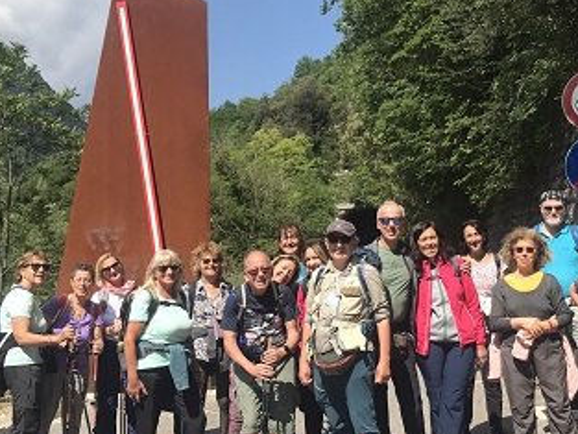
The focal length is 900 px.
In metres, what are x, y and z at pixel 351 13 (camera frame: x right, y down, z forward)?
(1.48, -4.77, 21.17)

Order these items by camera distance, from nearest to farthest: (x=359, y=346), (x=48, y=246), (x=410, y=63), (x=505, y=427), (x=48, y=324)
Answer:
(x=359, y=346) < (x=48, y=324) < (x=505, y=427) < (x=410, y=63) < (x=48, y=246)

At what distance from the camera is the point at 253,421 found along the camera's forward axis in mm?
5698

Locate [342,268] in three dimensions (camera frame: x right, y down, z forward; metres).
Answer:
(0.33, 0.32, 5.49)

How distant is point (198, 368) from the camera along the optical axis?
6.31 metres

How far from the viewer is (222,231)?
3517 centimetres

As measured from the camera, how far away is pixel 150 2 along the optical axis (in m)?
10.4

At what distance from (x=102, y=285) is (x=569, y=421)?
3849mm

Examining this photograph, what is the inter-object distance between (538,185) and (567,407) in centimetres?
1102

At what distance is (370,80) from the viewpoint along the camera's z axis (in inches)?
839

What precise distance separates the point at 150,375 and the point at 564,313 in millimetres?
2768

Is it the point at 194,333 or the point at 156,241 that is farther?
the point at 156,241

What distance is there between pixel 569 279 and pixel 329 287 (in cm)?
233

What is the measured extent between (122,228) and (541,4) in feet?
19.2

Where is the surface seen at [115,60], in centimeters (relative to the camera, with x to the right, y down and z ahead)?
(-194, -176, 1027)

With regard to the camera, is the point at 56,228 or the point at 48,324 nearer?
the point at 48,324

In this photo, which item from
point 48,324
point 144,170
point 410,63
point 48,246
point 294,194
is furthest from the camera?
point 294,194

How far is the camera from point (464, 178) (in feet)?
60.1

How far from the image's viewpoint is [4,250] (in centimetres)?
3374

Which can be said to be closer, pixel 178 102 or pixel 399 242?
pixel 399 242

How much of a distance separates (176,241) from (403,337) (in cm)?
499

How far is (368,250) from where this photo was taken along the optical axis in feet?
18.8

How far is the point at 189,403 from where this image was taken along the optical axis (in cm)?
599
